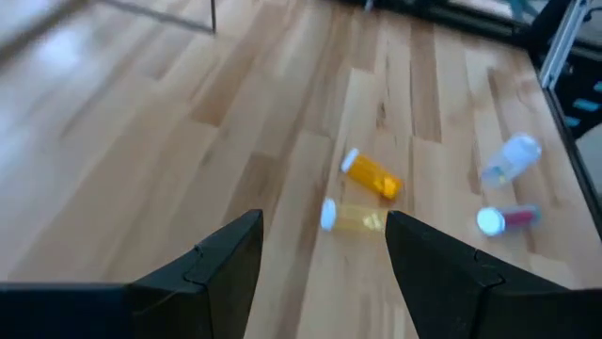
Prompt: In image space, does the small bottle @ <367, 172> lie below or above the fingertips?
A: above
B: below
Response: A: above

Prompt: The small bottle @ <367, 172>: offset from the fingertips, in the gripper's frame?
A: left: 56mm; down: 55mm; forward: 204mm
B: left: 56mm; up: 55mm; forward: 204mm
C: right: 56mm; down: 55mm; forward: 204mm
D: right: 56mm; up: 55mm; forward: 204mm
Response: C: right: 56mm; down: 55mm; forward: 204mm

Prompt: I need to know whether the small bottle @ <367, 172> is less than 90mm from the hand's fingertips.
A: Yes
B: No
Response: B: No

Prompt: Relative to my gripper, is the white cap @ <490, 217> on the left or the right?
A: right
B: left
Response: A: right

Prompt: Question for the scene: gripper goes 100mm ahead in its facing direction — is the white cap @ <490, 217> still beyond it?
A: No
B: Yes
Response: B: Yes

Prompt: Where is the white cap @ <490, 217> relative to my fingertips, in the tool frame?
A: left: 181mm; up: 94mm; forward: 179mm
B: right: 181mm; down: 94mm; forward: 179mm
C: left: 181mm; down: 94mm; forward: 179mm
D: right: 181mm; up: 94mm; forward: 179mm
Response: B: right: 181mm; down: 94mm; forward: 179mm

